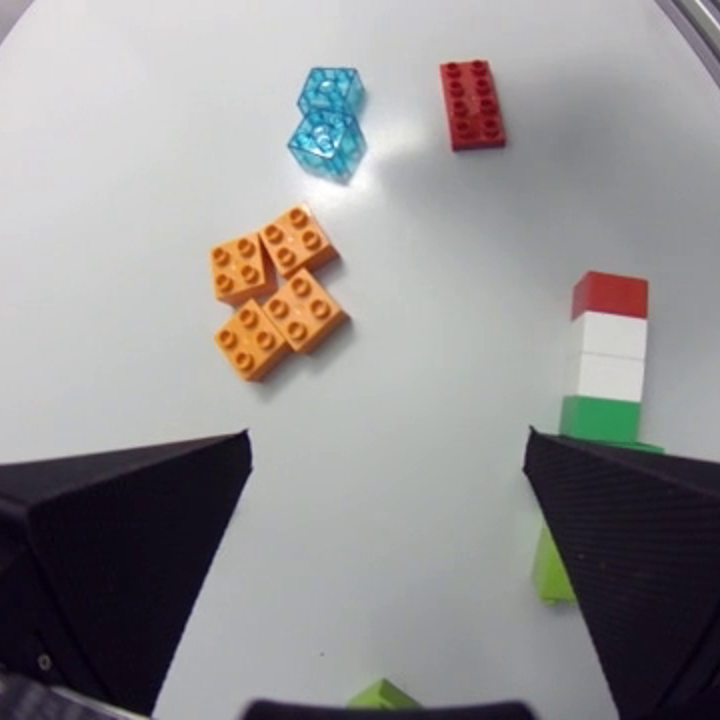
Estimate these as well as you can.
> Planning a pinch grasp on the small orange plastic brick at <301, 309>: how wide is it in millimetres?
35
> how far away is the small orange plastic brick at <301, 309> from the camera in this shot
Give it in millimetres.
227
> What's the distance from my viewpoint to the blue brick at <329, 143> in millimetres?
242
